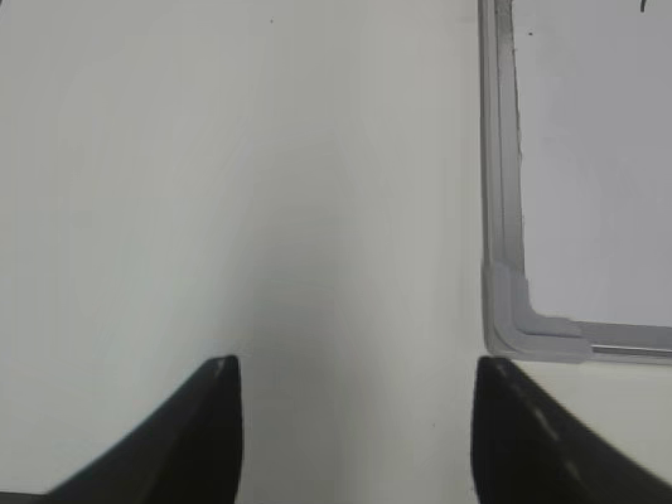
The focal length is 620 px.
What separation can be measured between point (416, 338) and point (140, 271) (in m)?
0.16

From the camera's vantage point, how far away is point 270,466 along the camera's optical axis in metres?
0.30

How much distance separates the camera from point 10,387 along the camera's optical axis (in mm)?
323

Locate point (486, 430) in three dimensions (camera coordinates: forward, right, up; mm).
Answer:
(108, 26, -31)

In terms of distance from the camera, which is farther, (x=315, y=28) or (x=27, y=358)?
(x=315, y=28)

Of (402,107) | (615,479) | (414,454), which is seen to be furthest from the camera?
(402,107)

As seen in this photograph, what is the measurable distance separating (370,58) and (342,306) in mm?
167

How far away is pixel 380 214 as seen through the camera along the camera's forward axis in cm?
35.3

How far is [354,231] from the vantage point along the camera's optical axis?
0.35 metres

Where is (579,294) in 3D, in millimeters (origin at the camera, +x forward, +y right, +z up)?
(328, 128, -22)

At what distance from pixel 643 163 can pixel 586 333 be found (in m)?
0.11

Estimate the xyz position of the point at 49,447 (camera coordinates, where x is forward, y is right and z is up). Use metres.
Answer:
(0.311, -0.141, -0.097)

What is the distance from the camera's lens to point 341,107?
1.256 ft

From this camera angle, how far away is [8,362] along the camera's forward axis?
1.078ft

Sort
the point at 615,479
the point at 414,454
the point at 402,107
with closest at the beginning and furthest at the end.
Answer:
the point at 615,479 < the point at 414,454 < the point at 402,107

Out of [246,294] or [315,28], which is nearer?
[246,294]

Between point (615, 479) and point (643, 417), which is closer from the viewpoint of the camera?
point (615, 479)

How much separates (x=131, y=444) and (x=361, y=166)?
292 millimetres

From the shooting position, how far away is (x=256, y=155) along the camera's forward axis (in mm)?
372

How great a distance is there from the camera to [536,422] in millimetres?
91

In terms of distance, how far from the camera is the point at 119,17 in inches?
16.44

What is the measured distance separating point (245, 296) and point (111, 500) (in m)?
0.27

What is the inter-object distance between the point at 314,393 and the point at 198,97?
200 millimetres
